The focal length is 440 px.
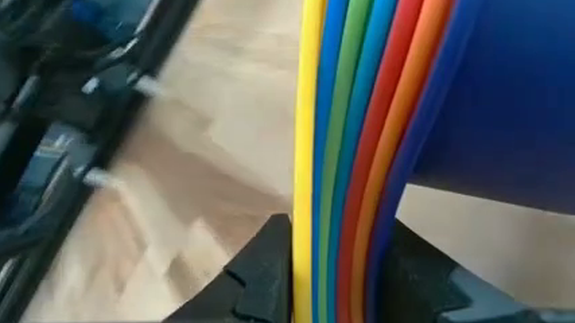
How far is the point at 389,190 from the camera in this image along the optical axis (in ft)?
0.25

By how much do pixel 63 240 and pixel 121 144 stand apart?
0.12m

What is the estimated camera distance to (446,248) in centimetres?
15.0

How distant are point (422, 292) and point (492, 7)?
45 mm

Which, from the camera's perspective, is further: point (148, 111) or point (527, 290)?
point (148, 111)

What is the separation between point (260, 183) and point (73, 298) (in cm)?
24.3

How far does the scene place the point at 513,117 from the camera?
0.244 feet

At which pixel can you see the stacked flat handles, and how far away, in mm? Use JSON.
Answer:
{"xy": [342, 224], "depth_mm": 78}

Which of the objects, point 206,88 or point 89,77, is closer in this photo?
point 206,88

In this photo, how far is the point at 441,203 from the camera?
0.520 feet

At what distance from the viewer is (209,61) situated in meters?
0.37

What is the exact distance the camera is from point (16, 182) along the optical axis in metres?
0.75

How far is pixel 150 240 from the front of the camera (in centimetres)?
31.6

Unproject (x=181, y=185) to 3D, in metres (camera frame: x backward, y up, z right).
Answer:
(-0.316, -0.017, -0.077)

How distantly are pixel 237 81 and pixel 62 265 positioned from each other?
27.5cm

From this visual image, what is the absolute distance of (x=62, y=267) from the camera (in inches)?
17.04

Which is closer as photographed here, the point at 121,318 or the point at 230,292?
the point at 230,292

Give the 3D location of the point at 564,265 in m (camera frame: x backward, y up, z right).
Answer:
(-0.122, -0.029, 0.078)
